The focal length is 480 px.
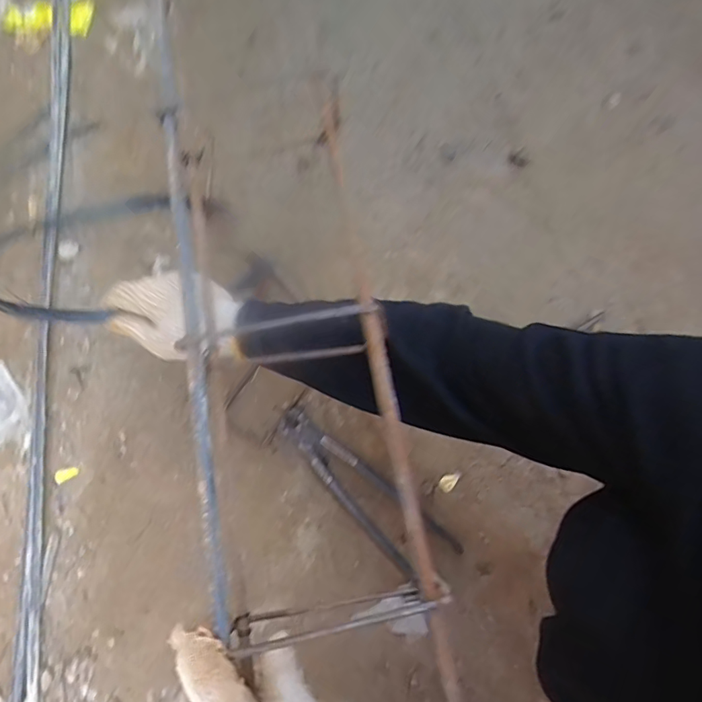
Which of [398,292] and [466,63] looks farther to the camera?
[466,63]

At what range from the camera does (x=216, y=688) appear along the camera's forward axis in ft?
0.825

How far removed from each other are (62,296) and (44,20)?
0.485 metres

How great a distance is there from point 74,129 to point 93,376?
0.374 metres

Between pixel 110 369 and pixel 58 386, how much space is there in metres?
0.065

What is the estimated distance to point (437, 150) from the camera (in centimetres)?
64.6

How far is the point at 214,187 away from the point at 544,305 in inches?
18.31

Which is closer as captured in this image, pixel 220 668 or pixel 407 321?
pixel 220 668

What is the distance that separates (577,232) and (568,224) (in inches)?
0.59

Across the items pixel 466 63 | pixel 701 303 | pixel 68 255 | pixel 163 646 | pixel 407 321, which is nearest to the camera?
pixel 407 321

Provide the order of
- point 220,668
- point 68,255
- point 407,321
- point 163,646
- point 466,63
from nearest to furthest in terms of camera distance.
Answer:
point 220,668 < point 407,321 < point 163,646 < point 68,255 < point 466,63

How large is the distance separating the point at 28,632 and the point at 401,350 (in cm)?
50.4

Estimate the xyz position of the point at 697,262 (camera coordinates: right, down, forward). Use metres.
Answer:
(0.420, -0.107, 0.584)

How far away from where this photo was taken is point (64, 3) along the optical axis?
0.786 metres

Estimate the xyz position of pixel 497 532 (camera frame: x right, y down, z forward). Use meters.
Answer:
(0.161, 0.198, 0.527)

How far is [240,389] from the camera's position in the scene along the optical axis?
0.584 metres

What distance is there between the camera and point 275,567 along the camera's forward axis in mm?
528

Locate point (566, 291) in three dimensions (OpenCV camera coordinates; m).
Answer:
(0.266, -0.073, 0.594)

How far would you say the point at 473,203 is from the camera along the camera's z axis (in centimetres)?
62.7

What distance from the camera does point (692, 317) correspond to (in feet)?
1.862

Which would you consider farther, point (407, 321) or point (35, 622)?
point (35, 622)

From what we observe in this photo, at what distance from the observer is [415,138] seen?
2.162 ft

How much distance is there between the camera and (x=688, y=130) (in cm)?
60.6
